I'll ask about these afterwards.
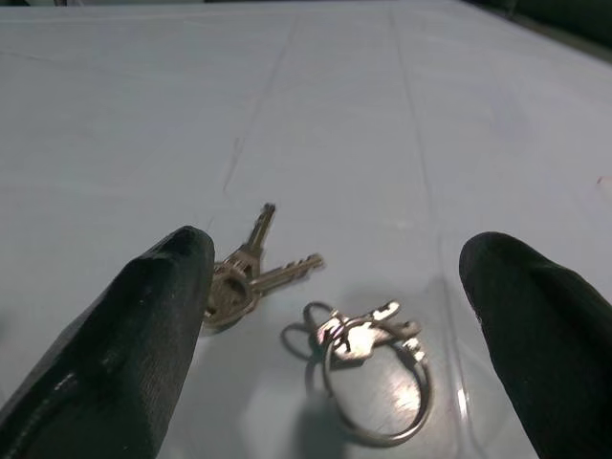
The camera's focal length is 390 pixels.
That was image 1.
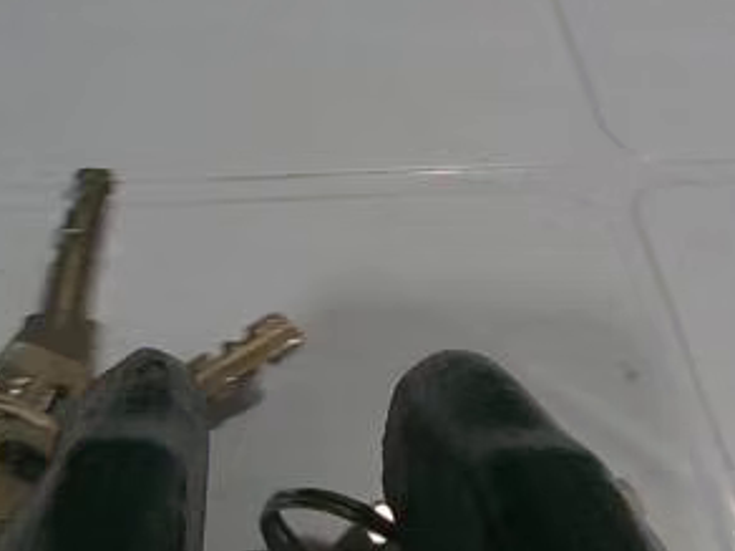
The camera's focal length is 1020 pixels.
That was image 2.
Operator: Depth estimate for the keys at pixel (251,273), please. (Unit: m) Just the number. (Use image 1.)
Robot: 0.151
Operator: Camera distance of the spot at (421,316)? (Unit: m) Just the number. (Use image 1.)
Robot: 0.156
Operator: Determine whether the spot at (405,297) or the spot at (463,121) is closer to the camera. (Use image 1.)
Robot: spot at (405,297)
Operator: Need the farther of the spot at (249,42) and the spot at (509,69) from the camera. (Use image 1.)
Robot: spot at (509,69)
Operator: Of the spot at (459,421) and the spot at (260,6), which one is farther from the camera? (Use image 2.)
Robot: spot at (260,6)
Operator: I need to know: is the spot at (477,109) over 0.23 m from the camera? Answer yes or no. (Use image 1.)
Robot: yes
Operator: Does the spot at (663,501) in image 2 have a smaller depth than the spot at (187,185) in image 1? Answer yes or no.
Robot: yes
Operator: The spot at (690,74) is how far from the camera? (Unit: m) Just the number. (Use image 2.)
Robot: 0.198
